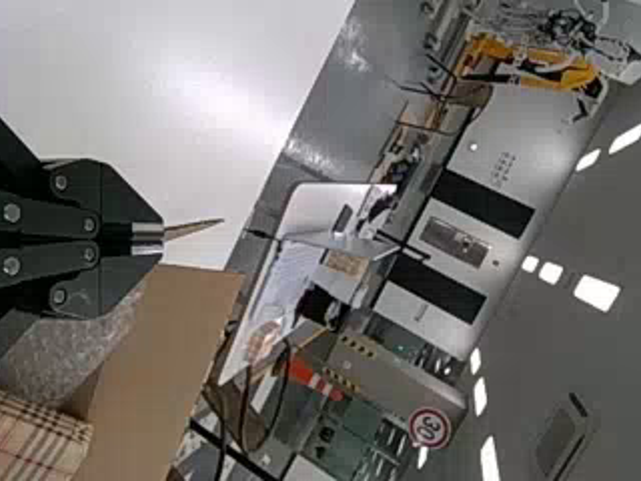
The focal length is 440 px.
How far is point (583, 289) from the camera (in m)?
5.182
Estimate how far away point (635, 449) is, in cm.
281.6
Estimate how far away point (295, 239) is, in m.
1.079
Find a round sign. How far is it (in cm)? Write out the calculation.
Position in the image: (429, 425)
Edges: (409, 428), (449, 428)
Size in pixels = 449 - 409 = 40 px
Actual size ≈ 43.2 cm
Depth = focal length × actual size / size in pixels = 440 × 43.2 / 40 = 475.2 cm
